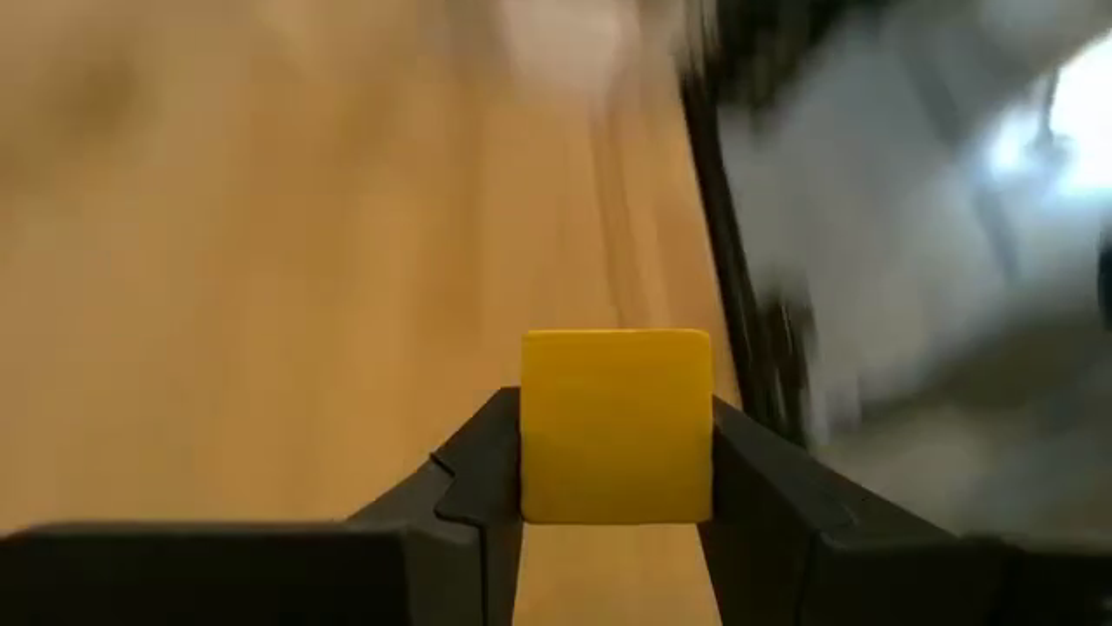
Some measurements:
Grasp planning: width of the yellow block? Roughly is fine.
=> 29mm
